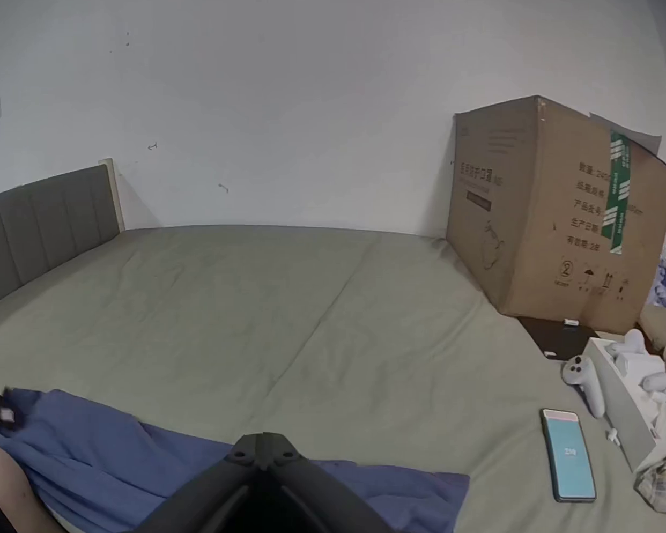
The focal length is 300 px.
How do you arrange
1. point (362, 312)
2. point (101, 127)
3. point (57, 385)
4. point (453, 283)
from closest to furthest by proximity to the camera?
point (57, 385)
point (362, 312)
point (453, 283)
point (101, 127)

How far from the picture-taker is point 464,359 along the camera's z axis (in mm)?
506

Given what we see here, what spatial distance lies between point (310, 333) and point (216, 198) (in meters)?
0.923

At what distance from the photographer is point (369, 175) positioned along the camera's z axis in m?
1.170

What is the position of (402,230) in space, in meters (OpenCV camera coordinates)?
(0.285, -0.149, 1.238)

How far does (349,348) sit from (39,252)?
1141mm

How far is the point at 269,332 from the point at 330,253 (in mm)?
450

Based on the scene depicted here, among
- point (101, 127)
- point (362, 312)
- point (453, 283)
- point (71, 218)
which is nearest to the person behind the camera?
point (362, 312)

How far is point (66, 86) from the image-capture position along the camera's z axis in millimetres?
988

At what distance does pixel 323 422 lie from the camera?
360 millimetres

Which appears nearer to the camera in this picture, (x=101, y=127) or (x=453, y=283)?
(x=453, y=283)

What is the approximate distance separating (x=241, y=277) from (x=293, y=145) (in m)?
0.644

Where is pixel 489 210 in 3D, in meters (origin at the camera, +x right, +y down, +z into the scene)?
(0.442, -0.164, 0.795)

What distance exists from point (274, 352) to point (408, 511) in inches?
12.83

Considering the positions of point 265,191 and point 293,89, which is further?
point 265,191

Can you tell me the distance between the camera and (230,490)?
0.062 metres

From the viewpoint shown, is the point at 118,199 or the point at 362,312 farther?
the point at 118,199

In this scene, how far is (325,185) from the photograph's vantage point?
119.5 cm

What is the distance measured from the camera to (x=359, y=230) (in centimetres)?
120.9

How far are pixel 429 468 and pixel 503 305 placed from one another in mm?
492

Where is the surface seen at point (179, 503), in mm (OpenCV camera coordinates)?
(-35, 58, 53)

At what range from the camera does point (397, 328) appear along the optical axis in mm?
580

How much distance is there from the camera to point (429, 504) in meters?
0.238
